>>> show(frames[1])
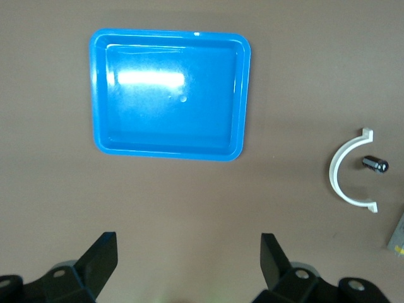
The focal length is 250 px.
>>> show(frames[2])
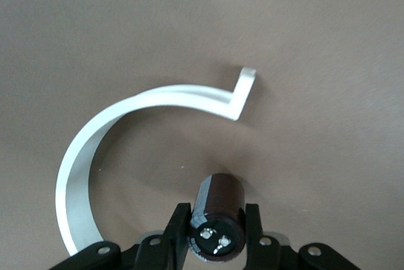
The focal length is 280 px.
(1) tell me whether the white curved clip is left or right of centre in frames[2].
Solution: left
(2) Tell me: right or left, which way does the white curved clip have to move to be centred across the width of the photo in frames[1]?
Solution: left
